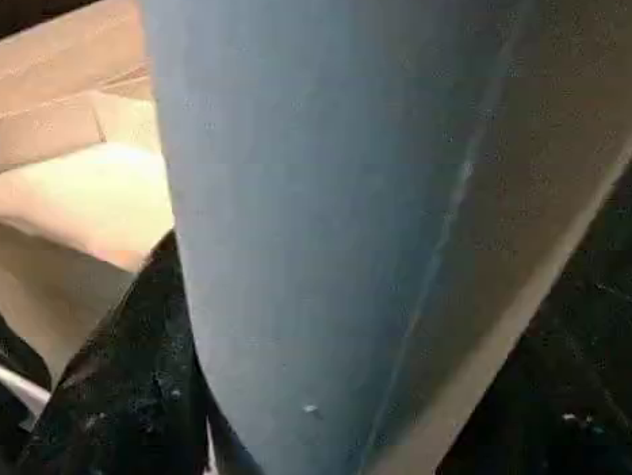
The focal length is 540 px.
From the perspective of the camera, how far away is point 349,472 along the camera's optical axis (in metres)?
0.07

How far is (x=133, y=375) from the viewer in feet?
0.21

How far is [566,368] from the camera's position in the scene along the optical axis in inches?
2.78

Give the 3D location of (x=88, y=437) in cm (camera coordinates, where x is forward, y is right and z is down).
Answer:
(5.7, -2.5, 2.2)

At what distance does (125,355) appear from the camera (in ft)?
0.21

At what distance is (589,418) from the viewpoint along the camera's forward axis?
6.5 centimetres

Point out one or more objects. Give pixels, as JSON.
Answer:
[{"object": "leg", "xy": [360, 153]}]

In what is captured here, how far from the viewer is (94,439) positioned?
0.06 meters

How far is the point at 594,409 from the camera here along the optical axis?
6.6cm

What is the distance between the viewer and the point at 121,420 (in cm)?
5.9
